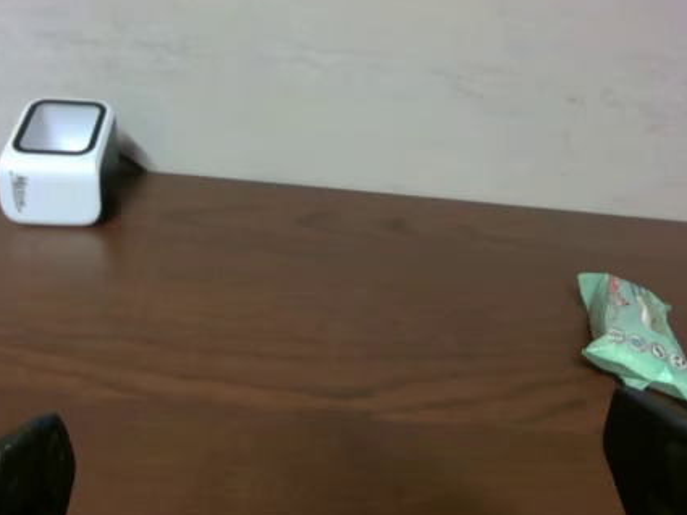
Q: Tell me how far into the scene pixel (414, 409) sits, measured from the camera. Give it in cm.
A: Estimated at 33.3 cm.
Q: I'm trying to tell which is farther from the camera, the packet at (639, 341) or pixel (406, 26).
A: Pixel (406, 26) is deeper.
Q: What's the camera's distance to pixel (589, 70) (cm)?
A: It's 54.2 cm away.
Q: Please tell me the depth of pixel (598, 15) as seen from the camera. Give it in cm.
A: Close to 51.4 cm.
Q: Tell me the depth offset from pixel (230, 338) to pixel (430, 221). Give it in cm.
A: by 20.1 cm
